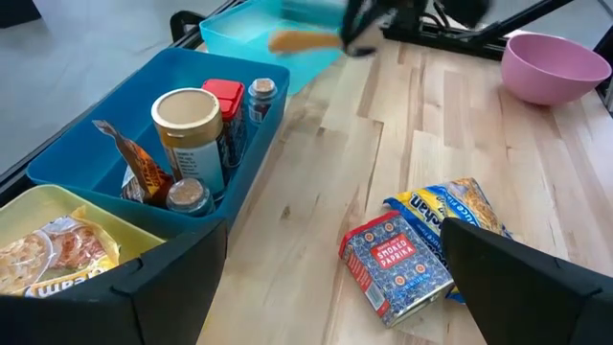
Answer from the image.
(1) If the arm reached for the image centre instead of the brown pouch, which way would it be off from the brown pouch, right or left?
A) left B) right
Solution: B) right
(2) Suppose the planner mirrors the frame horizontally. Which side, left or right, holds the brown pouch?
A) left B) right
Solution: B) right
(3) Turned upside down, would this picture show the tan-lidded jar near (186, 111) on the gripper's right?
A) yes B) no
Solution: A) yes
